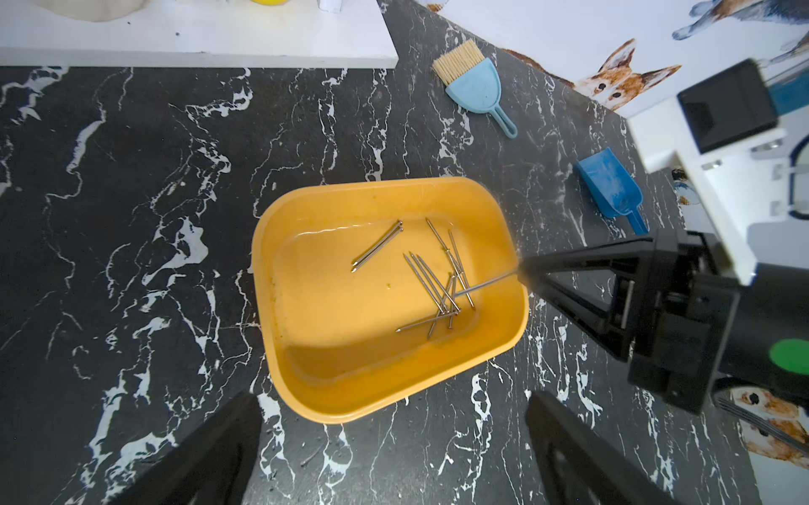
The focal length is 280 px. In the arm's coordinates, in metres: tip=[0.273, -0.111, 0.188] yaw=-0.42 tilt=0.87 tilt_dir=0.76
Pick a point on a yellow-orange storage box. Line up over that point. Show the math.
Yellow-orange storage box: pixel (262, 263)
Spot straight below the gripper: (313, 368)
Offset right in the picture ~ -0.049 m
Offset up in the picture ~ 0.069 m
Picture right, in the arm's axes = (cos(yaw), sin(yaw)) = (cos(-0.42), sin(-0.42)) = (0.913, -0.408)
Picture up, in the arm's axes = (-sin(yaw), cos(yaw)) = (0.408, 0.913)
Move = offset right * picture right + offset up * picture up = -0.049 * (0.913, -0.408) + 0.069 * (0.408, 0.913) = (-0.017, 0.083) m
Goal = tip + move = (0.273, -0.111) + (-0.017, 0.083) = (0.256, -0.028) m
Length of the move = sqrt((-0.017)**2 + 0.083**2) = 0.085 m
Lined up before moving (within 0.02 m)? 0.085 >= 0.02, so no
